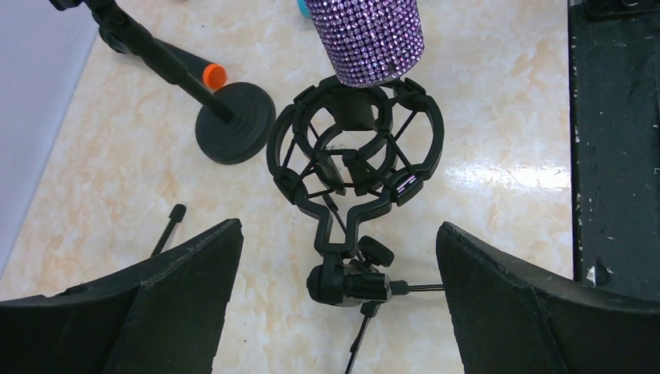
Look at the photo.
> How far away from the viewer does the spot at pixel (68, 242) sit?
I'd estimate 45.9 cm.
> So how far away from us is the spot at pixel (609, 211) in this picture?
It's 28.4 cm away.
> Guess how far the spot at pixel (631, 16) is from the lens.
32.2 cm, roughly.
> Camera-to-spot at pixel (164, 26) range?
Roughly 53.5 cm from the viewpoint.
